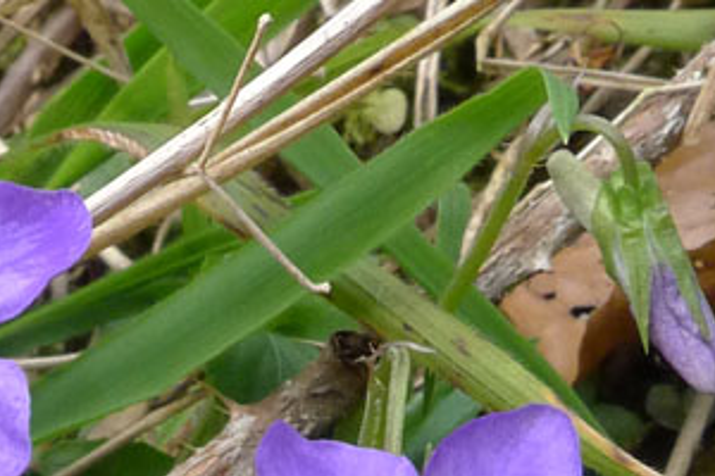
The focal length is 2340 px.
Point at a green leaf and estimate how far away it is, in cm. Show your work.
Location: (265, 279)
Opposite edges: (32, 431), (542, 89)
Apparent size = √((542 - 32)² + (431 - 89)²) = 614 px
True size ≈ 3.5 cm
Depth = focal length × true size / apparent size = 2340 × 3.5 / 614 = 13.3 cm
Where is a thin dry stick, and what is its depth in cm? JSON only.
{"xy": [680, 462], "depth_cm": 15.9}
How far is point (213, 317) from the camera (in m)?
0.135
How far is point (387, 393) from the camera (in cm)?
12.9
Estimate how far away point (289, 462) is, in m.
0.118
